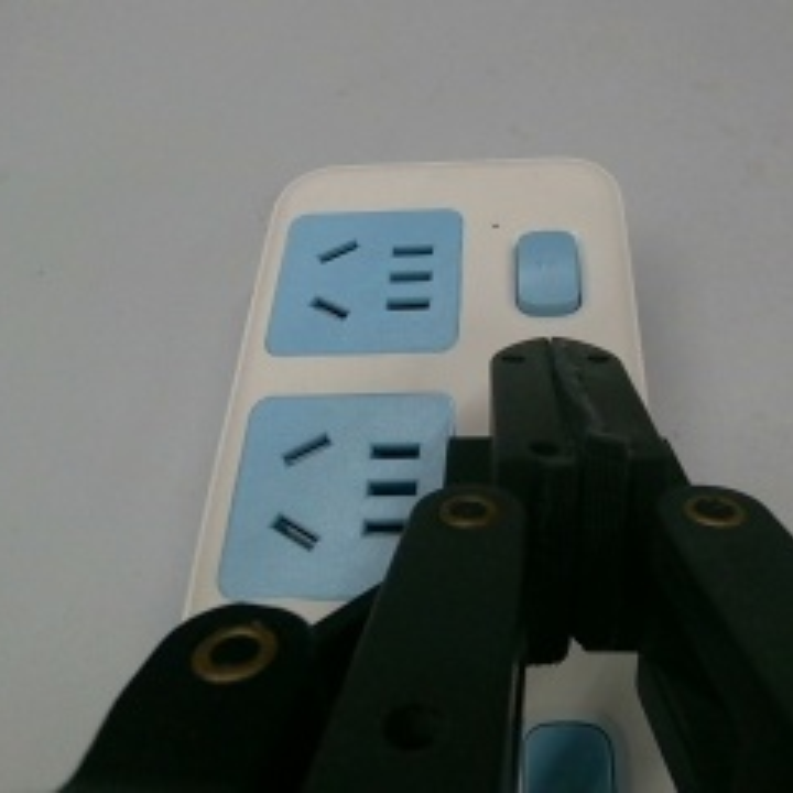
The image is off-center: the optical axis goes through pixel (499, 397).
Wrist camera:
(1) Locate the blue switch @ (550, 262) in 3D relative to the camera. Output x, y, z in mm, where the axes are x right, y down, z forward.
Solution: (9, -24, 128)
(2) Write the position of the power strip relative to the camera as x, y, z, in mm, using the axes x right, y down, z forward.
Solution: (-10, -25, 132)
